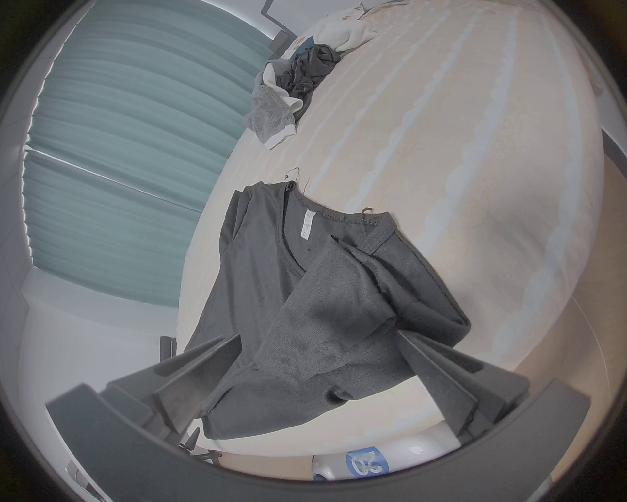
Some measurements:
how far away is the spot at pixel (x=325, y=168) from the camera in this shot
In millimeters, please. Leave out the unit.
200
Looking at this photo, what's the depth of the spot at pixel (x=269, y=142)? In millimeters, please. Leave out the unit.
361
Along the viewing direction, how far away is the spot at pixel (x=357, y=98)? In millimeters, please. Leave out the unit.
195
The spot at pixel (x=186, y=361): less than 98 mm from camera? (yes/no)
yes
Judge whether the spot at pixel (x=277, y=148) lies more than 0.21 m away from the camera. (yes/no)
yes
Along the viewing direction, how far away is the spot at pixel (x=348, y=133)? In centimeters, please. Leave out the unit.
18.7
